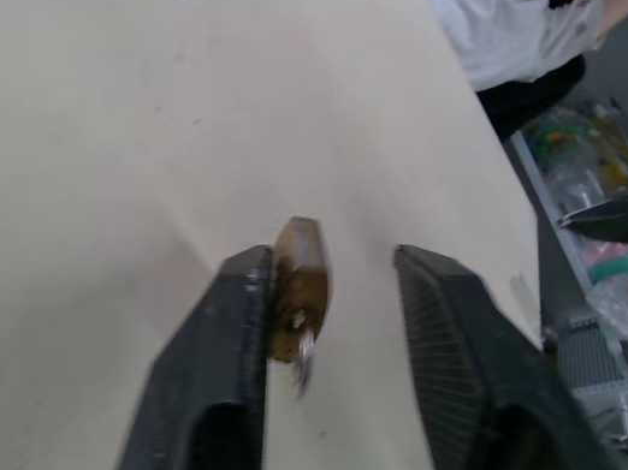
The brass padlock at [298, 290] lies at roughly 9.6 cm from the camera.
The distance from the camera to the spot at pixel [481, 302] comes out to 7.7 cm.
In this photo, of the spot at pixel [78, 247] and the spot at pixel [149, 165], the more distant one is the spot at pixel [149, 165].
Measured in 3D, the distance from the spot at pixel [176, 206] to the brass padlock at [298, 290] is 4.0 cm.
Straight-line distance, the spot at pixel [313, 327] to the spot at pixel [504, 6]: 91.3 cm.
Comparing the spot at pixel [504, 6] with the spot at pixel [176, 206], the object at greater depth is the spot at pixel [504, 6].
The camera sees the spot at pixel [555, 69] at a depth of 91.7 cm.
From the lens, the spot at pixel [313, 327] is about 9.6 cm away.
